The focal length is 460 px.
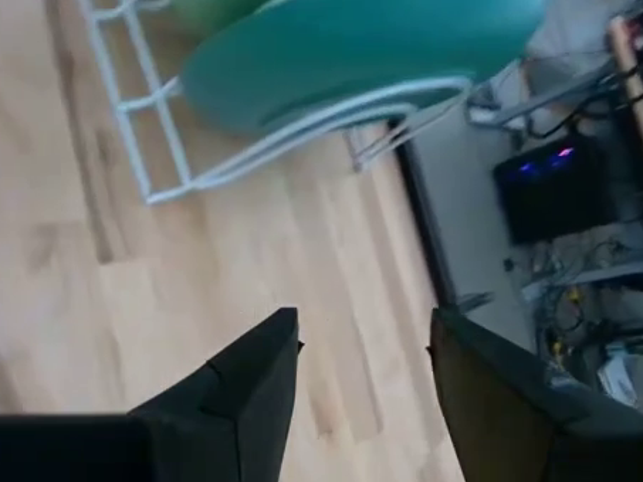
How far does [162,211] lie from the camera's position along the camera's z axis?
1.106 feet

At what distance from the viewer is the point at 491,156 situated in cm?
260.8

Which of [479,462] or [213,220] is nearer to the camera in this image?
[479,462]

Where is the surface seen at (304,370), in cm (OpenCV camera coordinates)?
(-1.4, 11.0, 38.9)

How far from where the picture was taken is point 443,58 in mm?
246

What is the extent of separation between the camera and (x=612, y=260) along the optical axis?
2.459 meters

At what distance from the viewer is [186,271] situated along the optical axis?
1.112ft

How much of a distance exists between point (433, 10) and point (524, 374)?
0.204 meters

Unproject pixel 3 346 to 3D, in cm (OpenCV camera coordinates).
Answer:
(-17.7, 5.9, 25.3)

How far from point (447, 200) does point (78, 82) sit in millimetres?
2012

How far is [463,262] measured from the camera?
212.7cm

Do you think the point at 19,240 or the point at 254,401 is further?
the point at 19,240

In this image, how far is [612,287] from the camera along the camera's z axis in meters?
2.748

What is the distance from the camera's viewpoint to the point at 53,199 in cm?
28.9

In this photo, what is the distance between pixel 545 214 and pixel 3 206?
8.194 feet

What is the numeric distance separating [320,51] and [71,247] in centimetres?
19.6

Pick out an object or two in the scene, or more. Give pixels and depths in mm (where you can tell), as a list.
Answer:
- teal plate (361,50): 230 mm
- white rack (237,139)

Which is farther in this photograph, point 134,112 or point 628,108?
point 628,108
